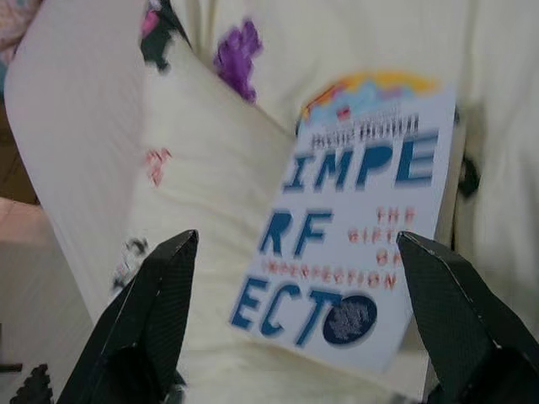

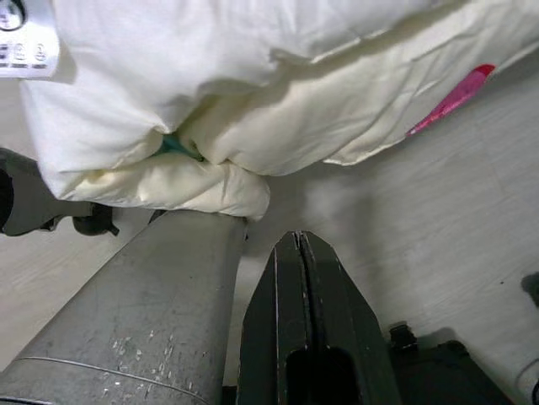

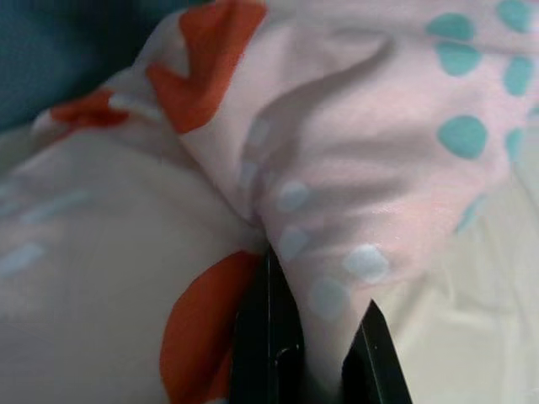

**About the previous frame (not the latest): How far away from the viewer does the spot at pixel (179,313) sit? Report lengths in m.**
0.154

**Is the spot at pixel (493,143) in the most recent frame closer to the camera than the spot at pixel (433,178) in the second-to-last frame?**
yes

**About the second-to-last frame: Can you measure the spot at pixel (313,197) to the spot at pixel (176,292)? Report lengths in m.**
0.486

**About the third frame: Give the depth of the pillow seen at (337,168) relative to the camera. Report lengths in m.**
0.074

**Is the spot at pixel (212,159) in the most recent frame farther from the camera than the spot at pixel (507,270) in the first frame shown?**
no

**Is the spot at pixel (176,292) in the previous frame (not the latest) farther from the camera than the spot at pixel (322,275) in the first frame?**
no

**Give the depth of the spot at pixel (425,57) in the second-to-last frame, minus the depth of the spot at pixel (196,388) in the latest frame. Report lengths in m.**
0.119

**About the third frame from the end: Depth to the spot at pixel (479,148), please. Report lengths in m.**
0.208

